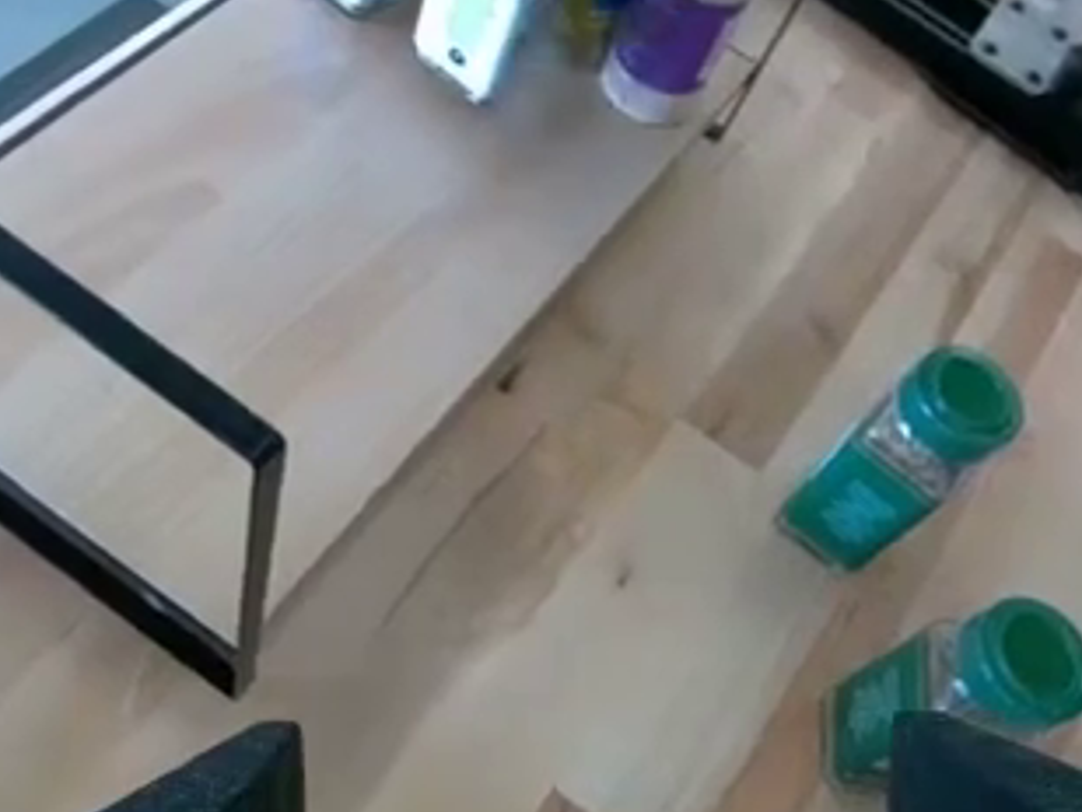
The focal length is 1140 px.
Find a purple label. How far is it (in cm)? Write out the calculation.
Location: (670, 43)
Edge pixels: (627, 10), (715, 54)
Size in the image = √((715 − 627)² + (54 − 10)²) = 98 px
Physical size ≈ 4.2 cm
Depth = focal length × physical size / size in the image = 1140 × 4.2 / 98 = 48.9 cm
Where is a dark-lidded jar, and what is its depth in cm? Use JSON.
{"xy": [943, 421], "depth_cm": 41.0}
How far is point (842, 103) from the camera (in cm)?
64.1
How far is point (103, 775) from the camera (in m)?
0.39
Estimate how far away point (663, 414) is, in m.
0.52
